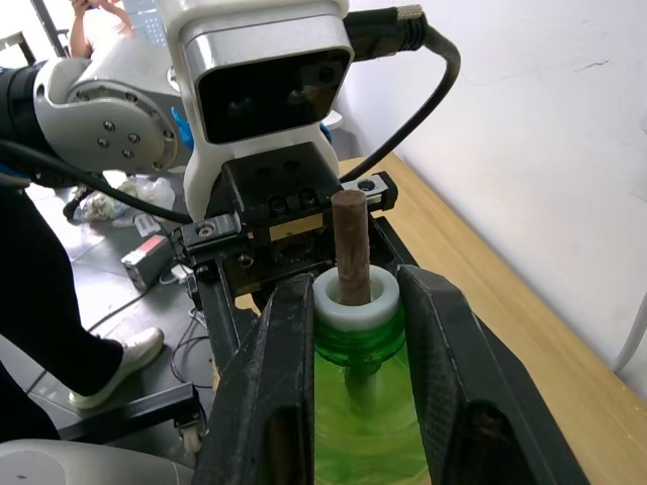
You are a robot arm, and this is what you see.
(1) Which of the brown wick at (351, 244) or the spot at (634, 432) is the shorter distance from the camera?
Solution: the brown wick at (351, 244)
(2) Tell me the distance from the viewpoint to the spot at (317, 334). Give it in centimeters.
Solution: 9.3 cm
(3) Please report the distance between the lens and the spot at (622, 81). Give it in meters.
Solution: 0.266 m
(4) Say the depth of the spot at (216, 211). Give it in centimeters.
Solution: 14.7 cm
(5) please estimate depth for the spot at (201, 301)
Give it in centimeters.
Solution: 12.8 cm
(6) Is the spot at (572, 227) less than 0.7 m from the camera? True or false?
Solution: true
